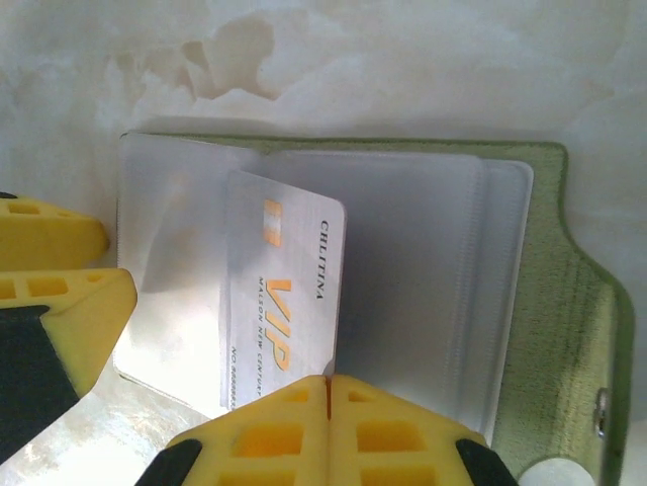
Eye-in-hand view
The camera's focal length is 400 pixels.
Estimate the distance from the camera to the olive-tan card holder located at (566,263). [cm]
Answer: About 10.1 cm
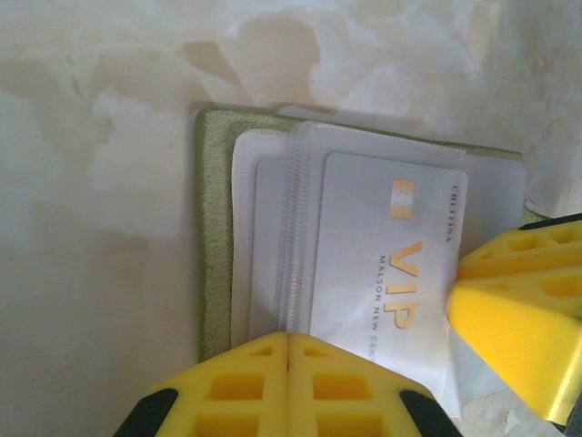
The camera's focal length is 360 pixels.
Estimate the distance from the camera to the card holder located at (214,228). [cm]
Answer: About 8.6 cm
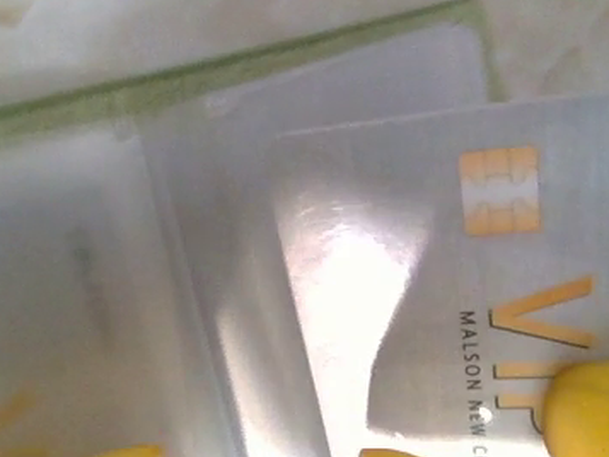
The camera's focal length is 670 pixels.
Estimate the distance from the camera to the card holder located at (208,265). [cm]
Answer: About 11.2 cm
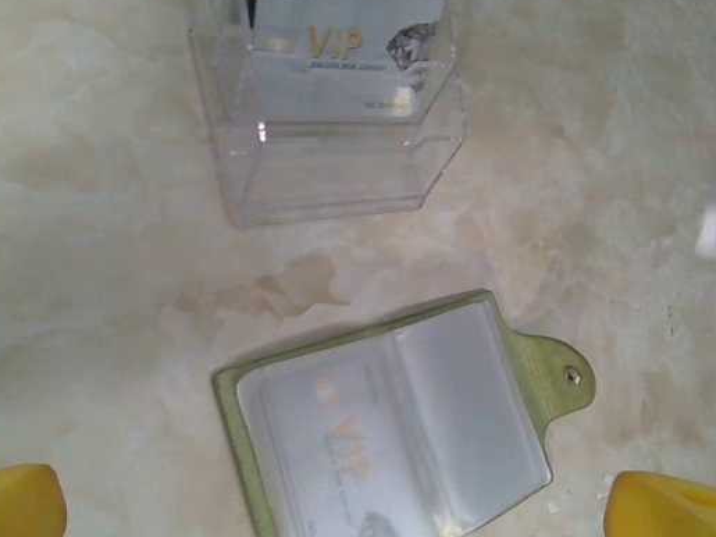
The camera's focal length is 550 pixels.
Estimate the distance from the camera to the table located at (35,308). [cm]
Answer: About 19.1 cm
